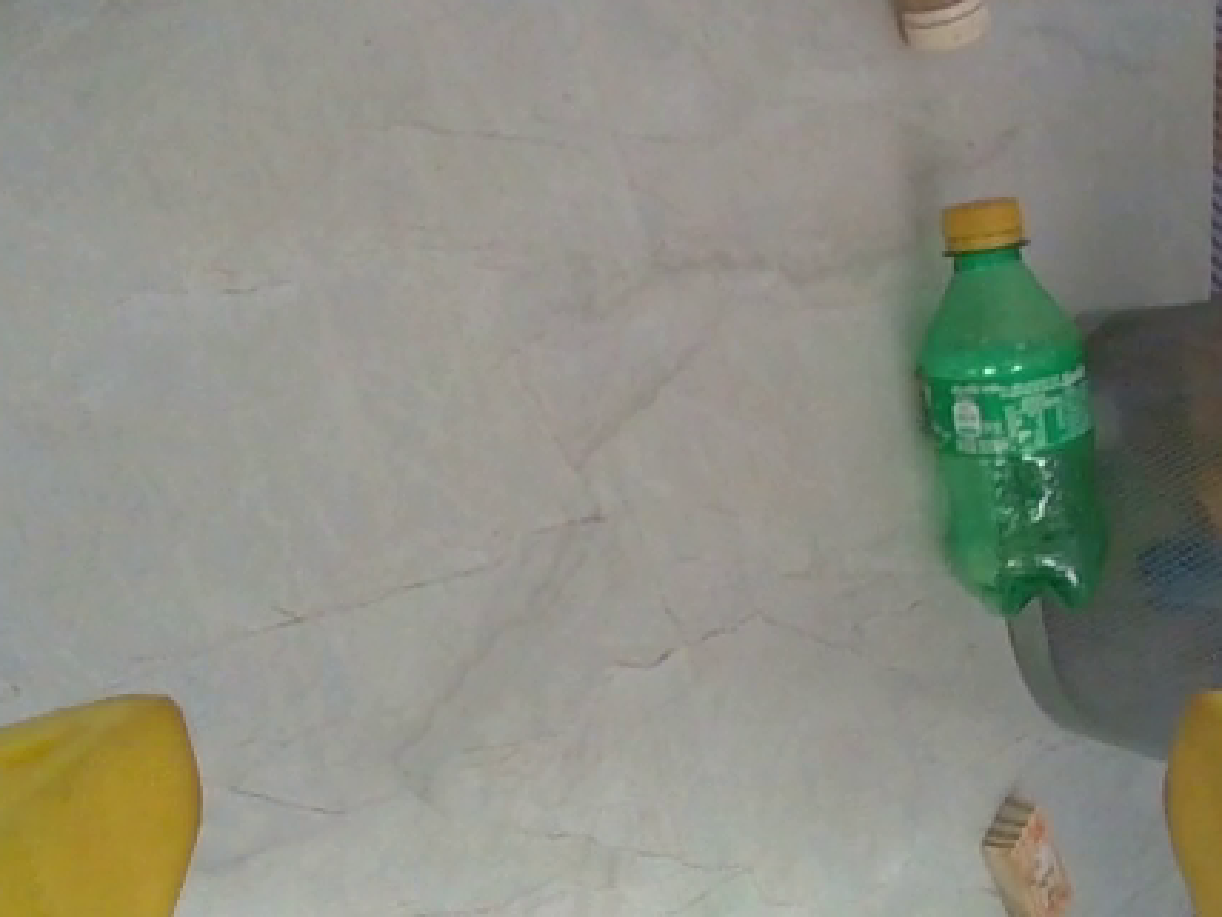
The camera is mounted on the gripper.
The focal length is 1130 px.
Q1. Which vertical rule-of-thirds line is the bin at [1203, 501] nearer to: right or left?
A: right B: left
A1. A

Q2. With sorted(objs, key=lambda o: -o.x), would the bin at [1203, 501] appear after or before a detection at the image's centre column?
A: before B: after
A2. A

